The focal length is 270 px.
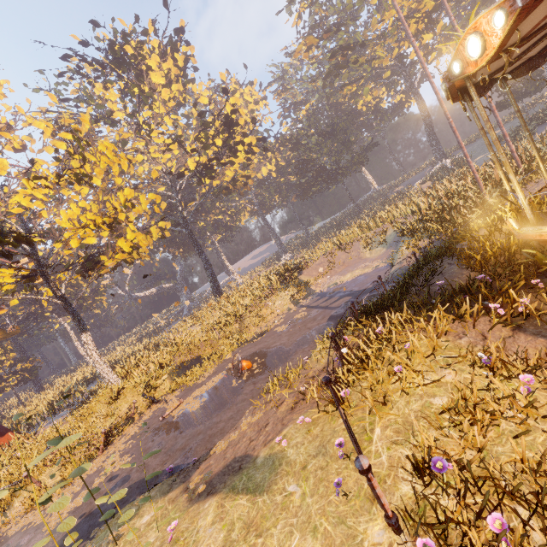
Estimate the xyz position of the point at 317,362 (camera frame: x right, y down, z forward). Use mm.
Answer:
(1370, 2781, 8516)

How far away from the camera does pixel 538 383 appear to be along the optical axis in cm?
371

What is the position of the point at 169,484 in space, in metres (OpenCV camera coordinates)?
(-2.51, 5.10, 6.62)

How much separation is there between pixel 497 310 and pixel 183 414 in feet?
34.9

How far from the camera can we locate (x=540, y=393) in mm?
3574

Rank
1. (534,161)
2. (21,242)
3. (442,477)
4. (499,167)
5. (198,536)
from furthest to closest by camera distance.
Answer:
(534,161) → (21,242) → (499,167) → (198,536) → (442,477)

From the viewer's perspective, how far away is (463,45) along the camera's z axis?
4.81 meters

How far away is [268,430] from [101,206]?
659 inches

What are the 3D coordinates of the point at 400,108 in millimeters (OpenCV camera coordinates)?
(24044, -31168, 51812)

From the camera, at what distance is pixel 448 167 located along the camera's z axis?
116 ft

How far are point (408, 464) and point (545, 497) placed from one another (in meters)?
1.29

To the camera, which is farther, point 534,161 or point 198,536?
point 534,161

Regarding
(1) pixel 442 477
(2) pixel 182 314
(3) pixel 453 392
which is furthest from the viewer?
(2) pixel 182 314

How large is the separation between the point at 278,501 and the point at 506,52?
28.9 feet

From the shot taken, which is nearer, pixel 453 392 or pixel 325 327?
pixel 453 392

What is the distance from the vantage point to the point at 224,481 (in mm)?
5469

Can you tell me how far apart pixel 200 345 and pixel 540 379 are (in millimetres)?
16123

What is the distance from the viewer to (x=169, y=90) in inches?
1236

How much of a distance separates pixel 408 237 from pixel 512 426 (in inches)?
514

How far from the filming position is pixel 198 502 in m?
5.32

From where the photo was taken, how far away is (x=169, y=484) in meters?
6.62

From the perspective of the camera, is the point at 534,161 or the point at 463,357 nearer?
the point at 463,357

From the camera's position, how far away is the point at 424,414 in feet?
13.1
